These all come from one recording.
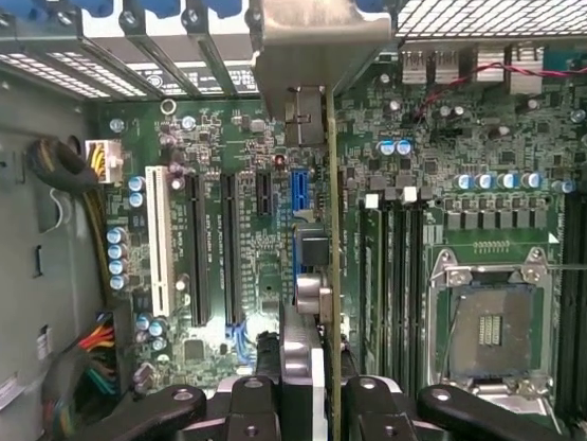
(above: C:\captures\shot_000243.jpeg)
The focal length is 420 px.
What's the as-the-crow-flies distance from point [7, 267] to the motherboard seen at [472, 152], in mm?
Approximately 245 millimeters.

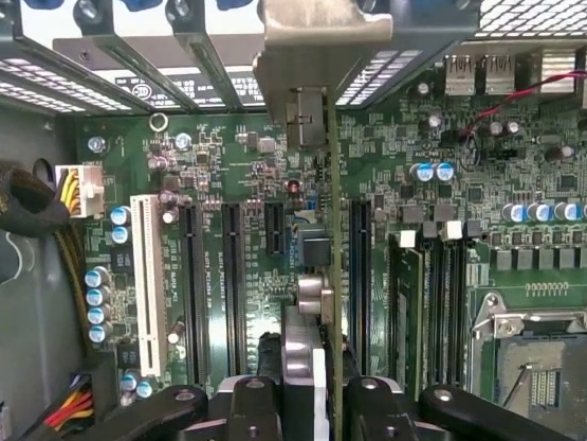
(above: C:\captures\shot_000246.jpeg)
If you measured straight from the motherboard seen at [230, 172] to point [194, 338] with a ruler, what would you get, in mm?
It comes to 84 millimeters.

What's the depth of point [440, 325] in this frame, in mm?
I'd say 209 millimeters.

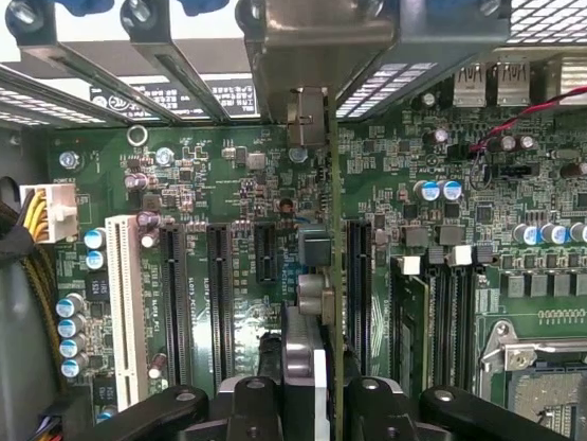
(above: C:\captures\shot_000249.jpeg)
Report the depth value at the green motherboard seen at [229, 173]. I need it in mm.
Depth: 182 millimeters.

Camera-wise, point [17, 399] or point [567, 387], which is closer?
Point [17, 399] is nearer.

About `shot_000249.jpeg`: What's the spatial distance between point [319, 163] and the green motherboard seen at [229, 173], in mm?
I get 39 millimeters.

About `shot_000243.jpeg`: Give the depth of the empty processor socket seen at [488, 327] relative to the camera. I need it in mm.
Roughly 259 millimeters from the viewpoint.

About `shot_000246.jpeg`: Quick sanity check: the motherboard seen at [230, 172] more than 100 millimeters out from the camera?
yes

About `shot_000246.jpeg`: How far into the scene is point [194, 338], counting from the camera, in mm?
Roughly 206 millimeters.

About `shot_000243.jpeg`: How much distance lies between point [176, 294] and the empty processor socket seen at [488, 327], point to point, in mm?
192 millimeters

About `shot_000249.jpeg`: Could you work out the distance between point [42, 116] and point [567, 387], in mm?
About 251 millimeters apart.

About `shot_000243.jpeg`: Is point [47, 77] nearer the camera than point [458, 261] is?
yes

